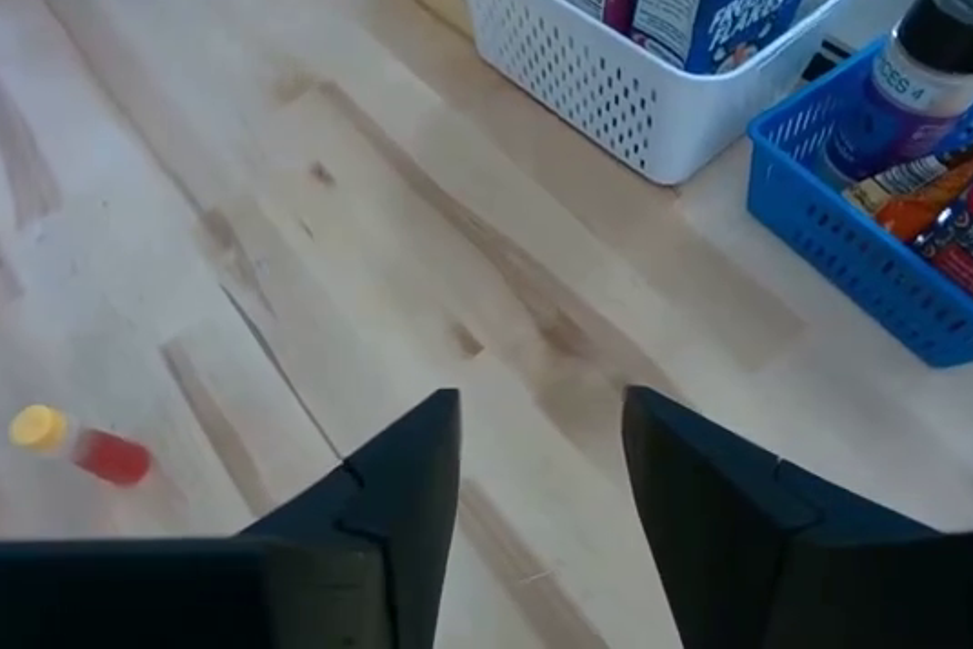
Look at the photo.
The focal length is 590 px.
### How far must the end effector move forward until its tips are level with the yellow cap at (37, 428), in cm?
9.6 centimetres or so.

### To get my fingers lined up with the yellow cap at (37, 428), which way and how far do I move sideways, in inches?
It's 7.3 inches left.

